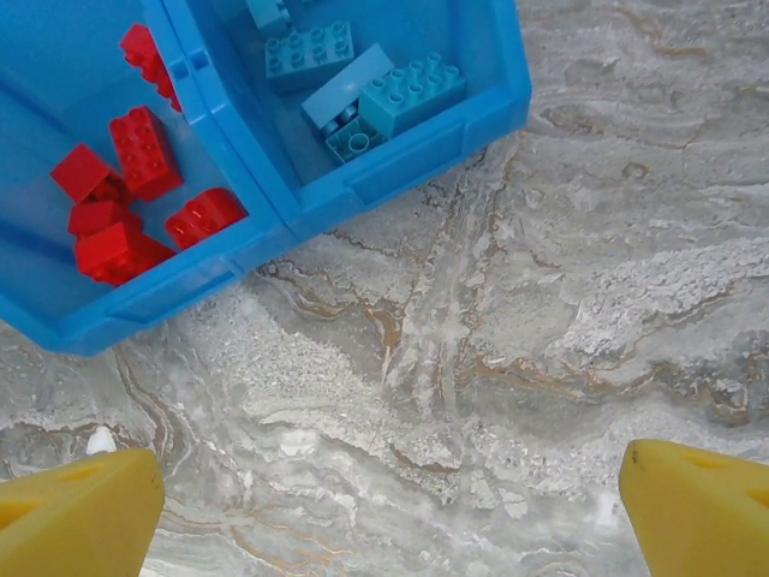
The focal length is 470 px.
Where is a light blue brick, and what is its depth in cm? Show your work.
Pixel: (327, 107)
Edges: (311, 123), (388, 59)
Apparent size = sqrt((388 - 311)^2 + (123 - 59)^2) = 100 px
Real size ≈ 6.5 cm
Depth = focal length * real size / apparent size = 470 * 6.5 / 100 = 30.6 cm
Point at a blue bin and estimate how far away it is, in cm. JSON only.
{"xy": [242, 137], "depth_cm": 22.3}
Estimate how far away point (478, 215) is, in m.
0.29
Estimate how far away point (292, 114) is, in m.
0.34
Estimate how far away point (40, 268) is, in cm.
27.0
